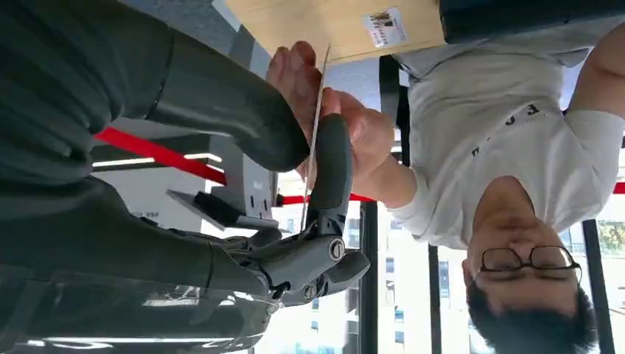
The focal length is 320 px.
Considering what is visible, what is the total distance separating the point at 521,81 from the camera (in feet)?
2.11

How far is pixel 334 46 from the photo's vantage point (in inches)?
21.58

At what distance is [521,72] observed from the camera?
642mm
